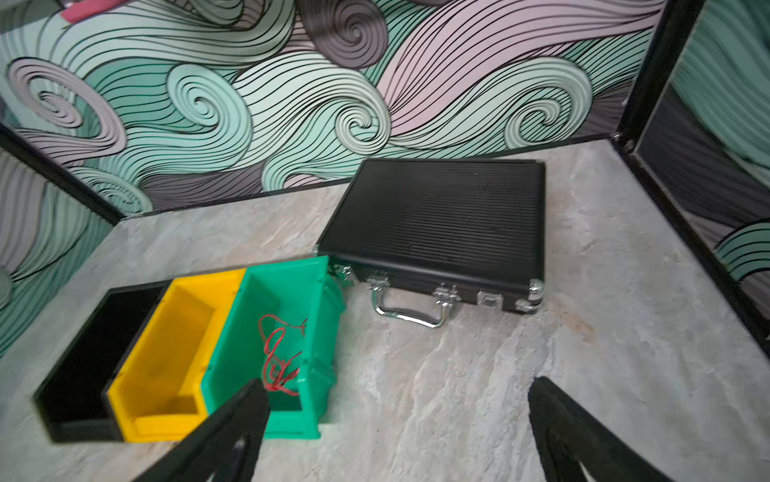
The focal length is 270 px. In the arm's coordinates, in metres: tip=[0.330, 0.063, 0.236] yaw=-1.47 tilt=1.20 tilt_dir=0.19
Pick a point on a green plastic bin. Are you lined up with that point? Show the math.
Green plastic bin: at (292, 290)
Spot straight below the gripper: (444, 454)
Offset right in the image ≈ -0.191 m
Offset up in the image ≈ 0.178 m
Image right, in the arm's axes = (cos(yaw), sin(yaw)) = (cos(-1.47), sin(-1.47)) = (0.101, -0.995)
Image up, in the arm's axes = (-sin(yaw), cos(yaw)) = (0.995, 0.101)
Move = offset right · image right + offset up · image up = -0.191 · (0.101, -0.995) + 0.178 · (0.995, 0.101) = (0.158, 0.208) m
New position = tip + move = (0.330, 0.063) + (0.158, 0.208) = (0.488, 0.271) m
Distance to move = √(0.158² + 0.208²) = 0.261 m
Lined up (within 0.02 m)? 0.261 ≥ 0.02, so no
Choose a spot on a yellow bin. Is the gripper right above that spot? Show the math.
Yellow bin: at (153, 392)
Spot straight below the gripper: (444, 454)
Offset right in the image ≈ -0.351 m
Offset up in the image ≈ 0.063 m
Image right, in the arm's axes = (cos(yaw), sin(yaw)) = (cos(-1.47), sin(-1.47)) = (0.101, -0.995)
Image up, in the arm's axes = (-sin(yaw), cos(yaw)) = (0.995, 0.101)
Move = offset right · image right + offset up · image up = -0.351 · (0.101, -0.995) + 0.063 · (0.995, 0.101) = (0.027, 0.356) m
New position = tip + move = (0.330, 0.063) + (0.027, 0.356) = (0.357, 0.419) m
Distance to move = √(0.027² + 0.356²) = 0.357 m
Lined up (within 0.02 m)? 0.357 ≥ 0.02, so no
